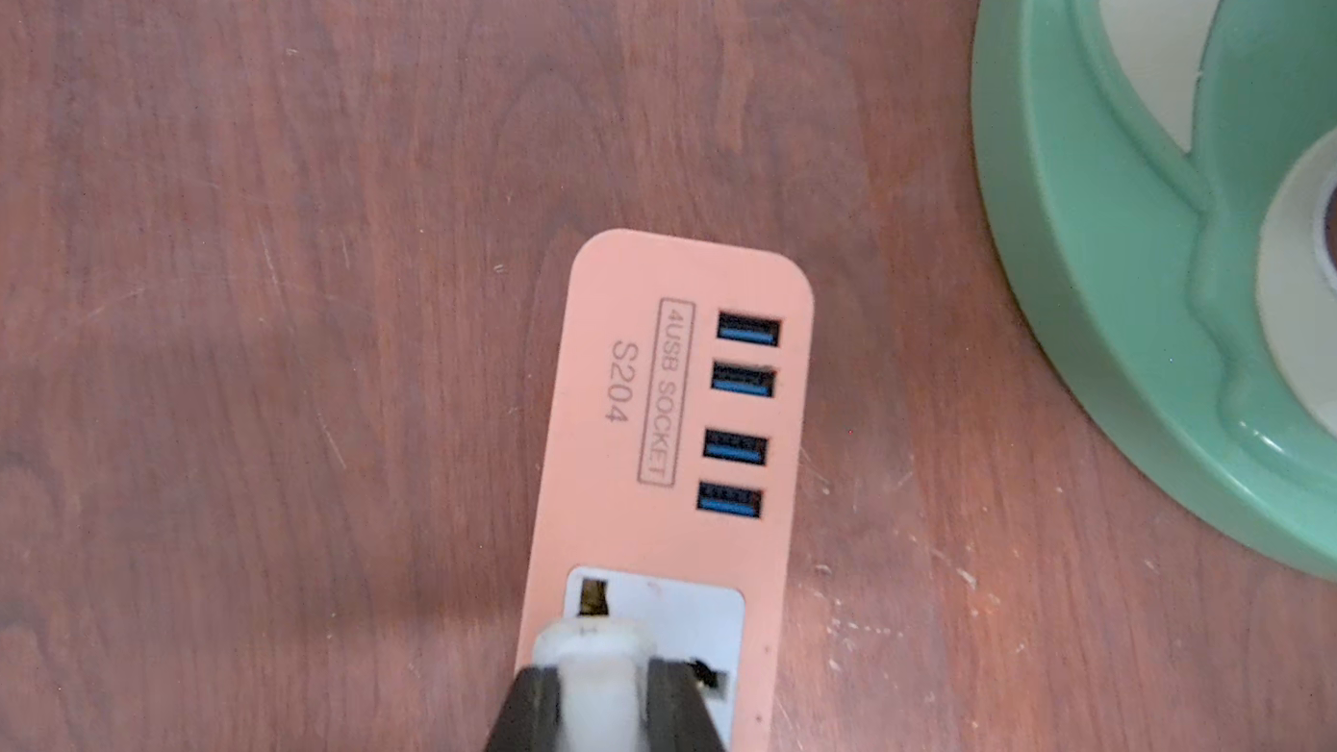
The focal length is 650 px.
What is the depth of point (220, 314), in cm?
16.2
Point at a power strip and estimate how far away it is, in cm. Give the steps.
Pixel: (685, 326)
Edges: (538, 502), (789, 533)
Span in the image = √((789 - 538)² + (533 - 502)²) = 253 px
Actual span ≈ 6.2 cm
Distance from the camera = focal length · actual span / span in the image = 650 · 6.2 / 253 = 15.9 cm
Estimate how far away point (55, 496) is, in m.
0.15
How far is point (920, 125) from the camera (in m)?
0.17
